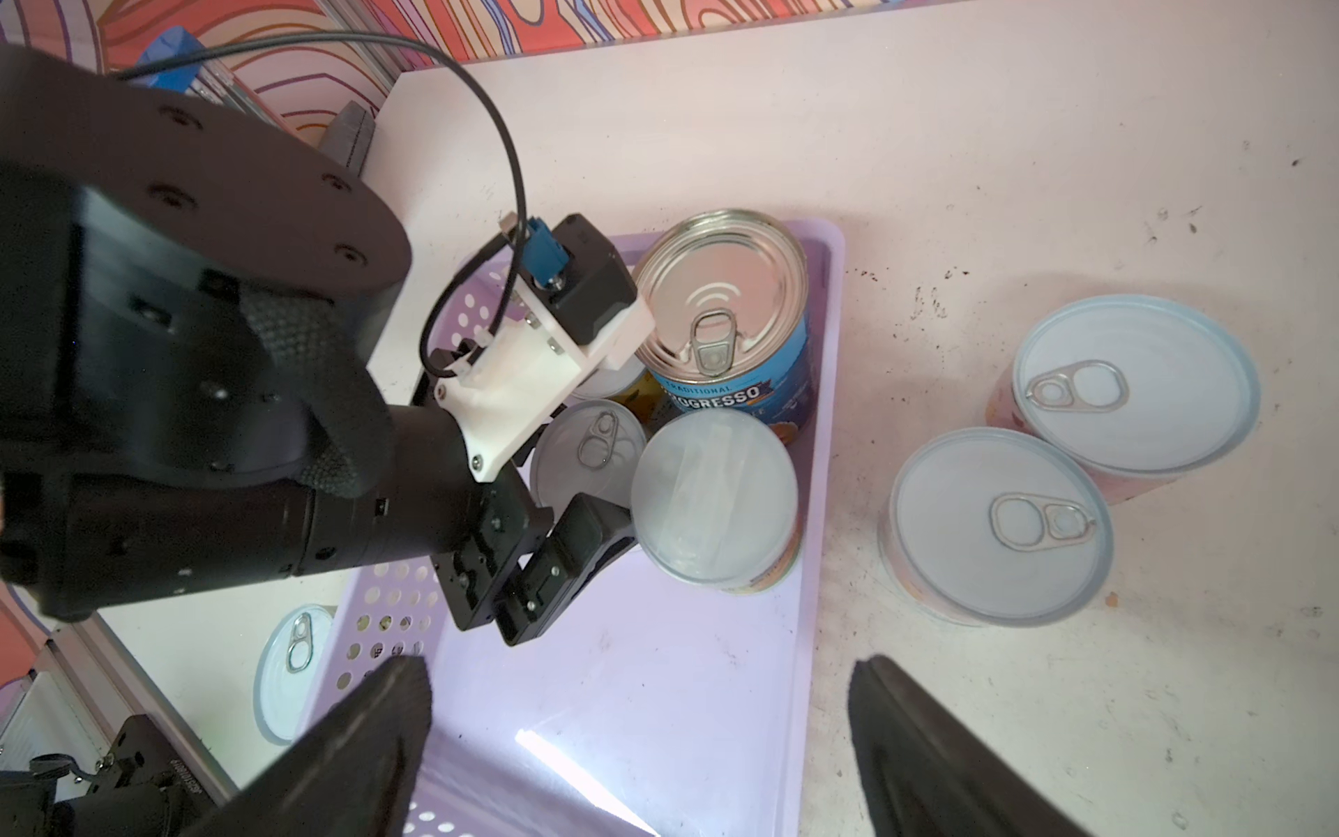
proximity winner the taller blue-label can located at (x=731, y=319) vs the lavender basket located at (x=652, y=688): the taller blue-label can
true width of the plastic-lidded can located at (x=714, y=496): 7.7 centimetres
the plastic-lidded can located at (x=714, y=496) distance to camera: 21.2 centimetres
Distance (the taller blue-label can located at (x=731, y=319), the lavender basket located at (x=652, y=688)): 20.2 centimetres
